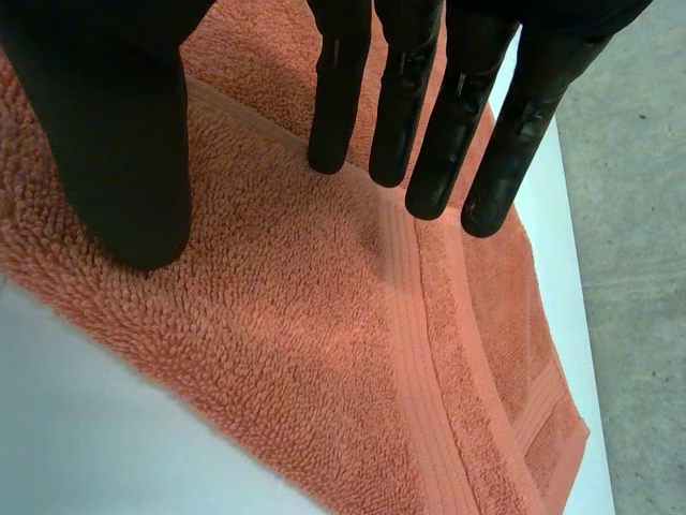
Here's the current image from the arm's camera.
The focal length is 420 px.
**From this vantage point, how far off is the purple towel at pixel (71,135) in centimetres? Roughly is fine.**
No purple towel in view

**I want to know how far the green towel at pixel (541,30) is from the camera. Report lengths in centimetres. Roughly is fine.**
Green towel not found

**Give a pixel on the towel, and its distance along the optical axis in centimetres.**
(322,354), 14cm

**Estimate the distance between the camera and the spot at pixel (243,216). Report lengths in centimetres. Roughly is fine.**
About 13cm

